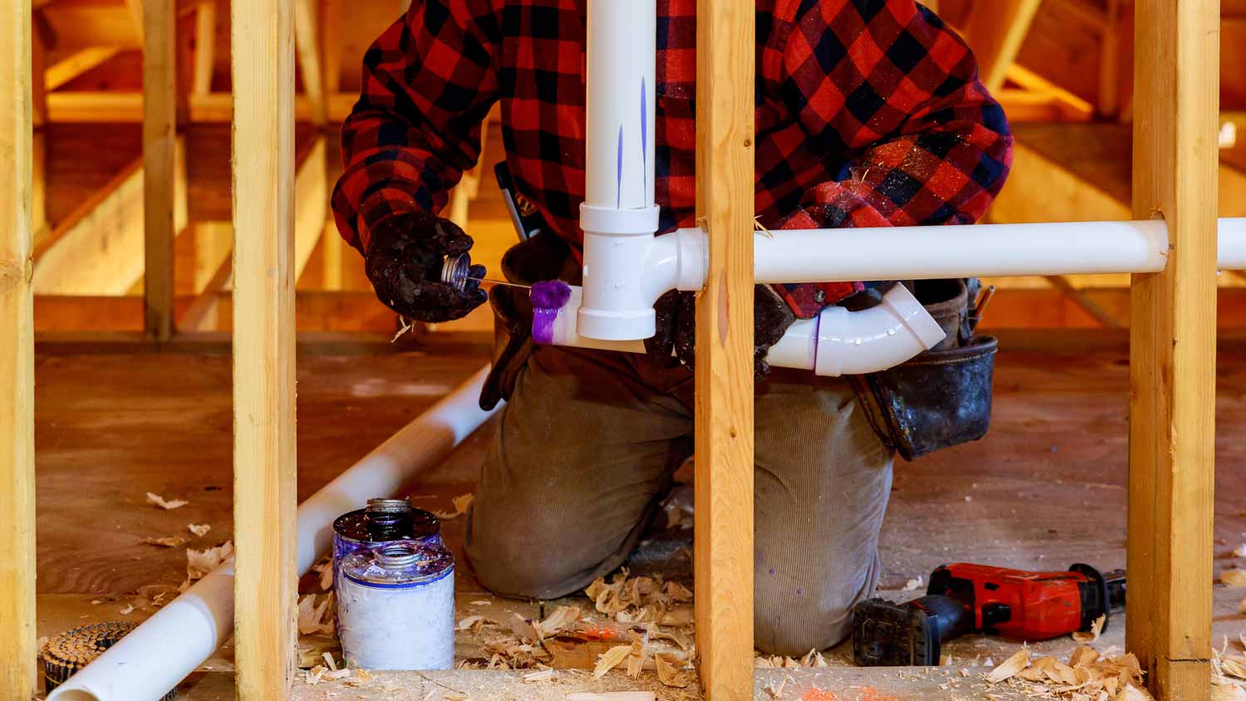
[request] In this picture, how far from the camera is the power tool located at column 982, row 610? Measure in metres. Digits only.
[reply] 1.923
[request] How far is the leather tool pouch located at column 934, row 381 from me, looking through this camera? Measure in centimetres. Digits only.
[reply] 202.4
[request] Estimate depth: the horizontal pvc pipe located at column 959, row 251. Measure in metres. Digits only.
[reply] 1.643
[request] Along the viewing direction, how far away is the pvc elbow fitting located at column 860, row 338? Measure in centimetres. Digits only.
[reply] 187.3
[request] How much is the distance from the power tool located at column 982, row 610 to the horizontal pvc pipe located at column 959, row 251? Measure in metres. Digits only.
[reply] 0.433
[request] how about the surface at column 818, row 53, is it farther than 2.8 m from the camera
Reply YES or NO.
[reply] NO
